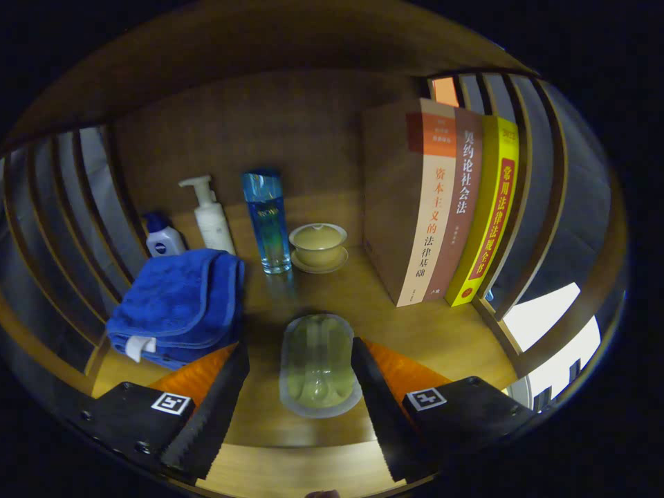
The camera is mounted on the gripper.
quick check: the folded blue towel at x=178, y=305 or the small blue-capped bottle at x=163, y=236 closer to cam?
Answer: The folded blue towel.
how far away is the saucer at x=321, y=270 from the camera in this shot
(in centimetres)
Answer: 34.9 centimetres.
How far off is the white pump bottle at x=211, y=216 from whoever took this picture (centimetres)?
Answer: 31.3 centimetres.
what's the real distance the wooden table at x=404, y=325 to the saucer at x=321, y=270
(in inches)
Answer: 6.2 inches.
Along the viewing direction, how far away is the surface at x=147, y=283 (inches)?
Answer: 8.8 inches.
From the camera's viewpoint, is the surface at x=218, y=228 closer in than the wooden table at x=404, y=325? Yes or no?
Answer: No.
